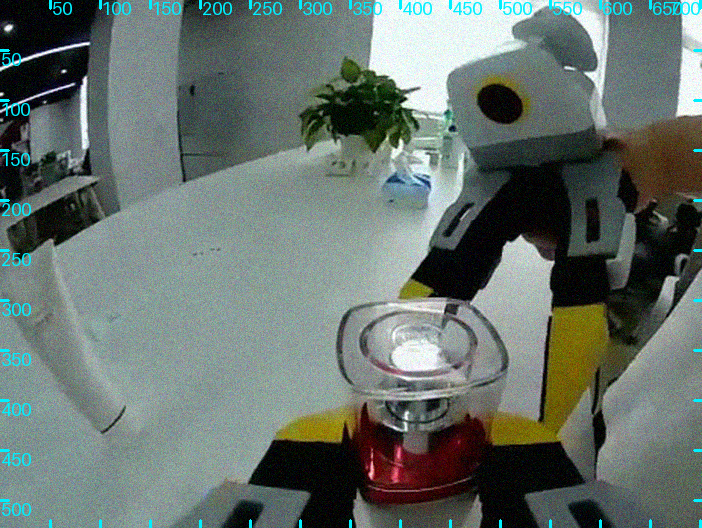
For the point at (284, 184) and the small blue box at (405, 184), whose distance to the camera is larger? the point at (284, 184)
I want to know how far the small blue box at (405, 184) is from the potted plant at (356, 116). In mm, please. about 333 millimeters
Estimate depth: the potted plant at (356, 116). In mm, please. about 869 millimeters
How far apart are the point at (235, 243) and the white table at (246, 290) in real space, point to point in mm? about 166 millimeters
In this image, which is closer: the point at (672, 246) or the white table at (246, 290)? the white table at (246, 290)
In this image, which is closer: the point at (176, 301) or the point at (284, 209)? the point at (176, 301)
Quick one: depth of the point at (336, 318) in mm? about 372 millimeters
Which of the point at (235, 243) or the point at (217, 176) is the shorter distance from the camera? the point at (235, 243)
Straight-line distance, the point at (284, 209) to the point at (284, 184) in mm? about 232 millimeters
